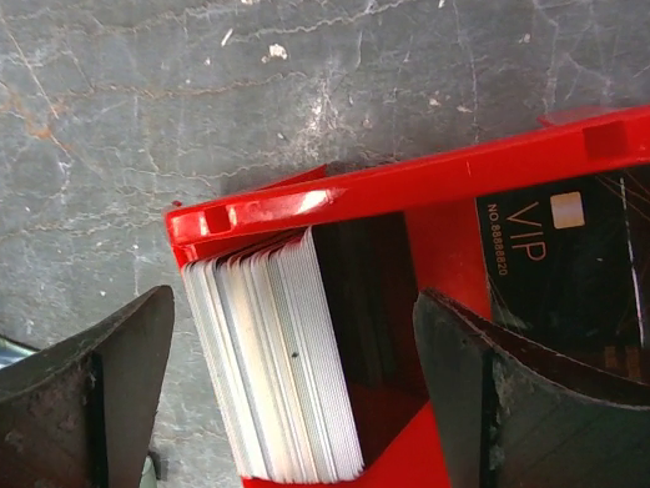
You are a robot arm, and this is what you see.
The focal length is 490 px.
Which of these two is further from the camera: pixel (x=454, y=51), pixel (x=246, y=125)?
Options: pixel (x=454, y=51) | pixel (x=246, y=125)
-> pixel (x=246, y=125)
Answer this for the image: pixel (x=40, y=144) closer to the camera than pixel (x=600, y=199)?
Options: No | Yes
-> No
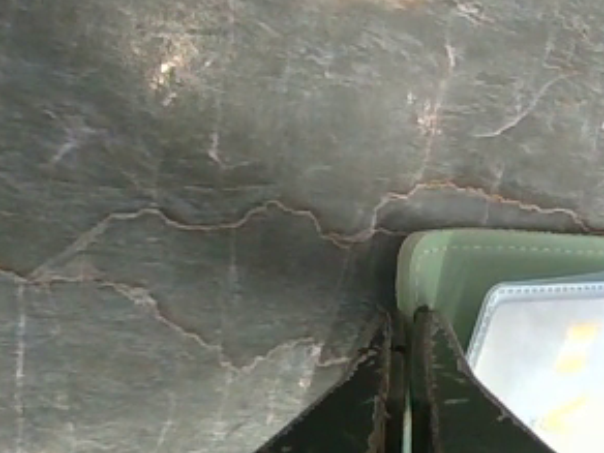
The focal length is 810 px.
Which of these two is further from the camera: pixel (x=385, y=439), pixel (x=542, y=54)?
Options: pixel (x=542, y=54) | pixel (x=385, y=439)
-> pixel (x=542, y=54)
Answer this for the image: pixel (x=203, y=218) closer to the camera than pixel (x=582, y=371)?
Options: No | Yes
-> Yes
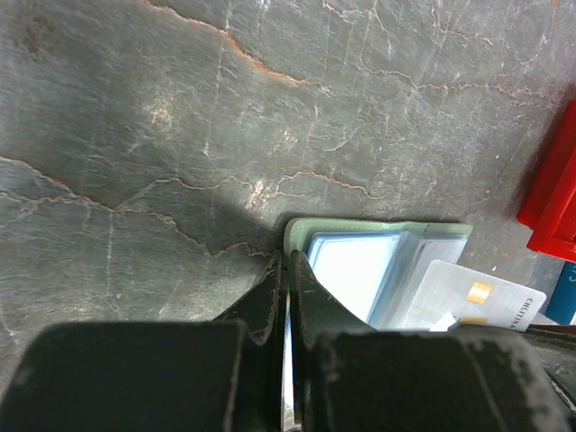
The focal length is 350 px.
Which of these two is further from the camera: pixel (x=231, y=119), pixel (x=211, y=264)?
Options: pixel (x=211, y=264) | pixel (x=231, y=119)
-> pixel (x=211, y=264)
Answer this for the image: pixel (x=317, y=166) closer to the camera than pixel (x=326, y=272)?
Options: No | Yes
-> Yes
